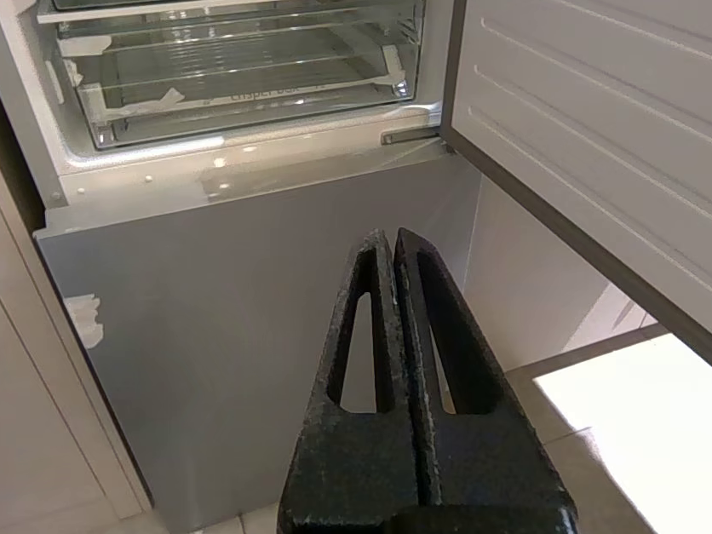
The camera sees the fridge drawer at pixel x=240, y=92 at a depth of 70 centimetres.
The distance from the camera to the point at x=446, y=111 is 74 centimetres.
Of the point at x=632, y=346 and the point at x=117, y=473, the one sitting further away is the point at x=632, y=346.
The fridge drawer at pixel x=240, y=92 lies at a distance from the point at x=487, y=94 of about 31 centimetres.
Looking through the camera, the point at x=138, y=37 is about 62 centimetres away.
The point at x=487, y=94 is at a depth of 66 centimetres.
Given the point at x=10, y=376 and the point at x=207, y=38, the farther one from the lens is the point at x=10, y=376.
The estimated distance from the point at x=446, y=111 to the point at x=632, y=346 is 102 centimetres.
